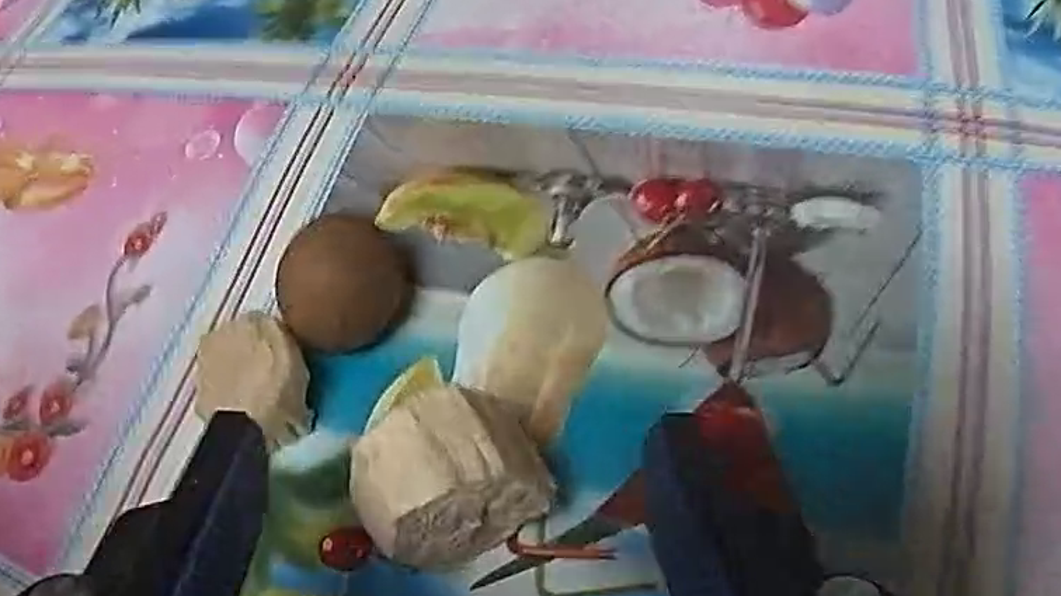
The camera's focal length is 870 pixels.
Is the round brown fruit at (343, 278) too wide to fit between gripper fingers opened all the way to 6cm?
No
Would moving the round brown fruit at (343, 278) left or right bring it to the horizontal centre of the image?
Right
